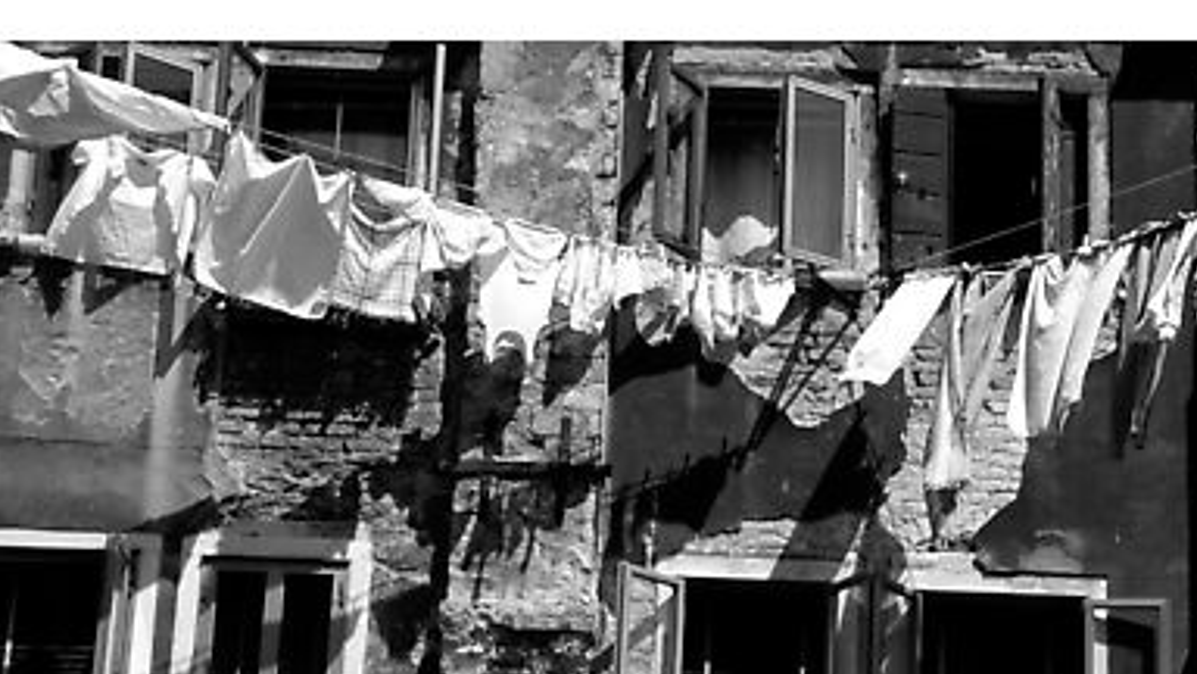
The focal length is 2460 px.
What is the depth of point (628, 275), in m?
11.148
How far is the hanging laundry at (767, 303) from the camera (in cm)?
1134.4
